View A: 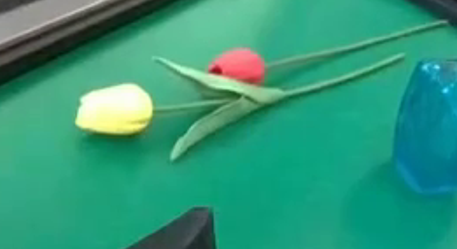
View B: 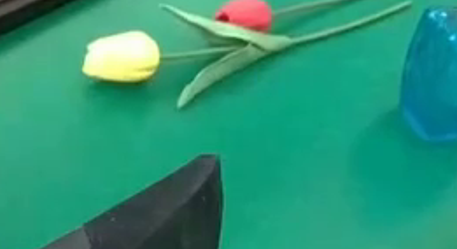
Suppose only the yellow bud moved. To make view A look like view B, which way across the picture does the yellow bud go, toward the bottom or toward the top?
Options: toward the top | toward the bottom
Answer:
toward the top
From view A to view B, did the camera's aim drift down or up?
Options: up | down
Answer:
down
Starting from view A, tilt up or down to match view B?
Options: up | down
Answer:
down
